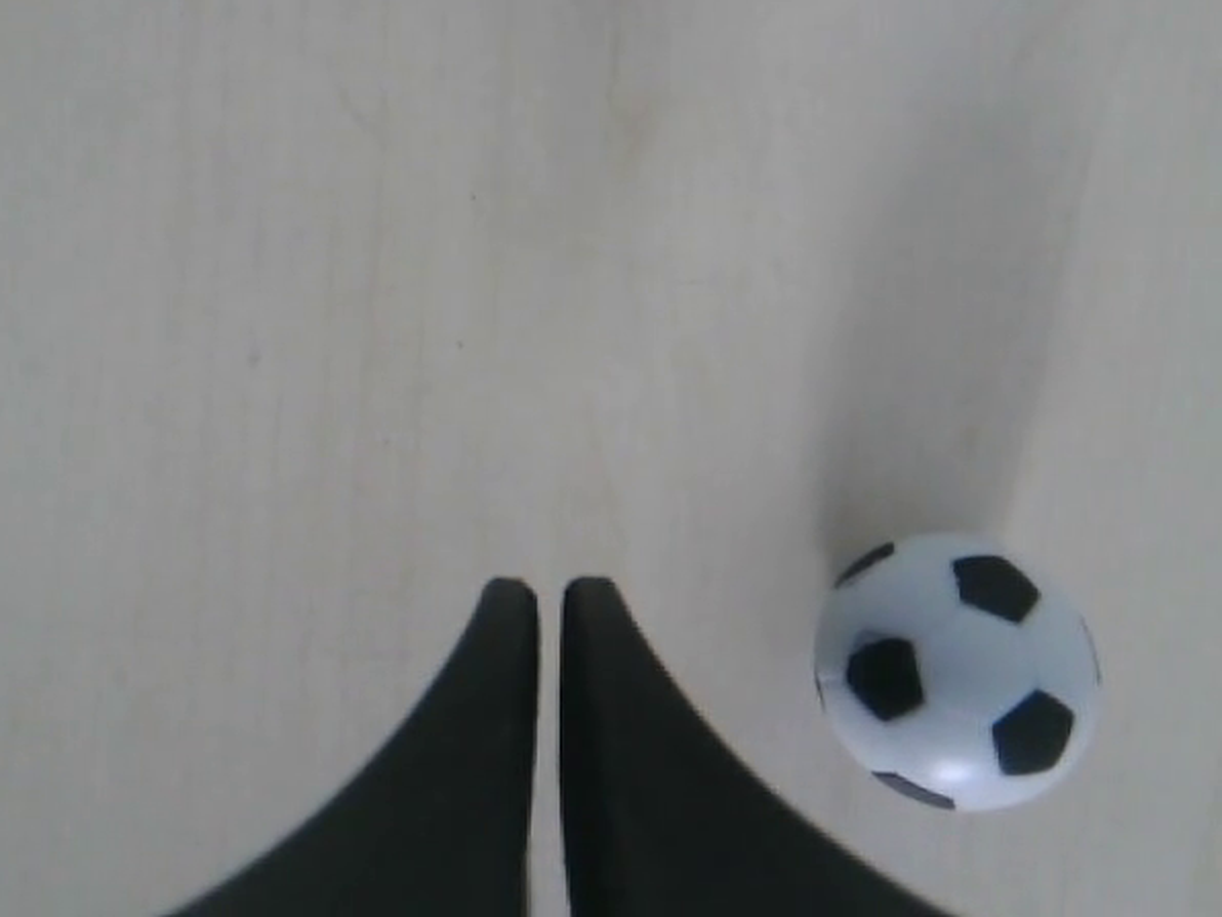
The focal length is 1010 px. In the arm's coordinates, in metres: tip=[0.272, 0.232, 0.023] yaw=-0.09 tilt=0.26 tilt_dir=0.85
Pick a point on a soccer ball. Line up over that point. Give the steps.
Soccer ball: pixel (958, 671)
Spot straight below the gripper: (528, 578)
Offset right in the image ≈ 0.046 m
Offset up in the image ≈ -0.001 m
Image right, in the arm's axes = (cos(yaw), sin(yaw)) = (cos(-0.09), sin(-0.09)) = (0.996, -0.090)
Image up, in the arm's axes = (-sin(yaw), cos(yaw)) = (0.090, 0.996)
Move = offset right · image right + offset up · image up = 0.046 · (0.996, -0.090) + (-0.001) · (0.090, 0.996) = (0.046, -0.005) m
Target = tip + move = (0.272, 0.232) + (0.046, -0.005) = (0.318, 0.227) m
Length of the move = √(0.046² + (-0.005)²) = 0.046 m
Lined up before the move (within 0.02 m)? 0.046 ≥ 0.02, so no
